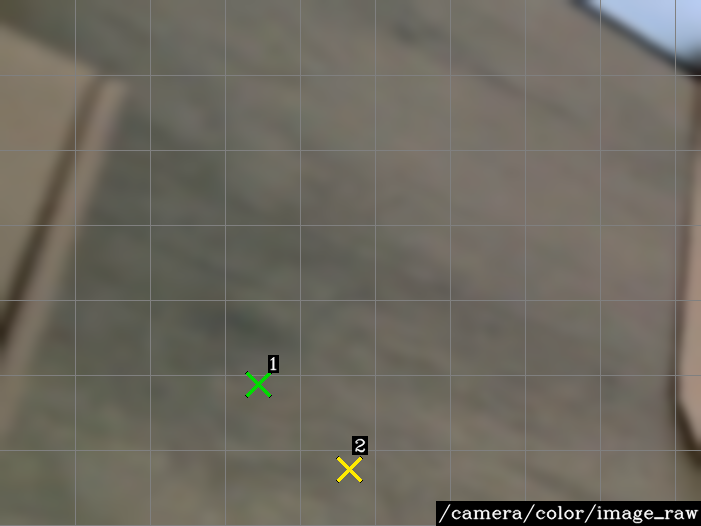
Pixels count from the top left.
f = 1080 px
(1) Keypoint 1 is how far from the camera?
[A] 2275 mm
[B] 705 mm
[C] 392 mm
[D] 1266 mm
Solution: C
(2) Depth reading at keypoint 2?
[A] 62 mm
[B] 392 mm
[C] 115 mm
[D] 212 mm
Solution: B
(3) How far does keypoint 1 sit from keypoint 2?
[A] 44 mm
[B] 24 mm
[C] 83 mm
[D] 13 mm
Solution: A
